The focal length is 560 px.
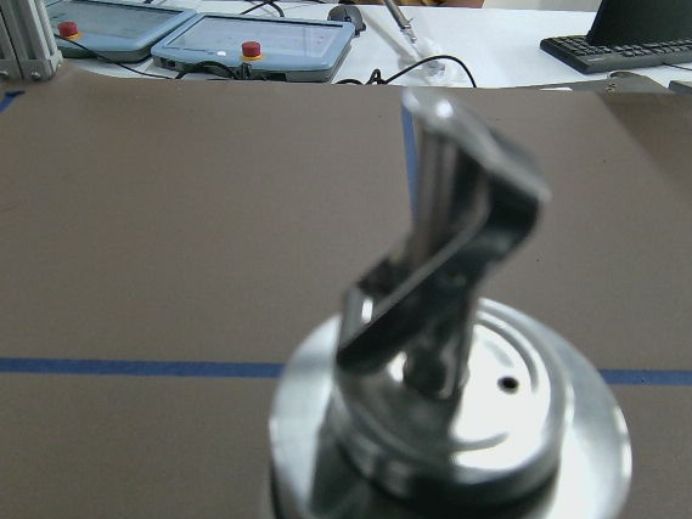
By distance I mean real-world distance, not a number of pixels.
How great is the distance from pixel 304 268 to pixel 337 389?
0.232 meters

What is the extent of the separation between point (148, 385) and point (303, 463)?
181 millimetres

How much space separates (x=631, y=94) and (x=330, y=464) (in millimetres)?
621

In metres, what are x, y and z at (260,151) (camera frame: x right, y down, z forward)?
(-0.076, -0.096, 0.501)

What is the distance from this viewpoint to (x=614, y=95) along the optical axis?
0.614 meters

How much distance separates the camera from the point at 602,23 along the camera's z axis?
0.617 metres

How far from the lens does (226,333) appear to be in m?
0.331

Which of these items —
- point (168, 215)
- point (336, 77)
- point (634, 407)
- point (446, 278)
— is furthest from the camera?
point (336, 77)

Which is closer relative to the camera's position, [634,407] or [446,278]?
[446,278]

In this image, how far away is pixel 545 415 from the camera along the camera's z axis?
0.470ft

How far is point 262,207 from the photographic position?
433mm

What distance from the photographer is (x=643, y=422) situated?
0.288m

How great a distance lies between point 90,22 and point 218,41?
0.256 metres

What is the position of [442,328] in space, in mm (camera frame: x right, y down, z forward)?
(23, 17, 134)

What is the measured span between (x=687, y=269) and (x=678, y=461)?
16.4cm

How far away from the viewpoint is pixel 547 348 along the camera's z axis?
160 mm

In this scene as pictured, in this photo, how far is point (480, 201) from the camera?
115 mm

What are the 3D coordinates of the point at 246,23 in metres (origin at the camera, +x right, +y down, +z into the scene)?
(-0.178, -0.422, 1.004)

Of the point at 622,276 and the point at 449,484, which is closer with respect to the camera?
the point at 449,484

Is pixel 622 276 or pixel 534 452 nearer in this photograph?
pixel 534 452

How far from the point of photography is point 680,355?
0.323m

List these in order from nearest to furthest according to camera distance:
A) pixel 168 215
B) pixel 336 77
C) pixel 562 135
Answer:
pixel 168 215 < pixel 562 135 < pixel 336 77

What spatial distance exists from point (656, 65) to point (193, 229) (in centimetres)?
90.9
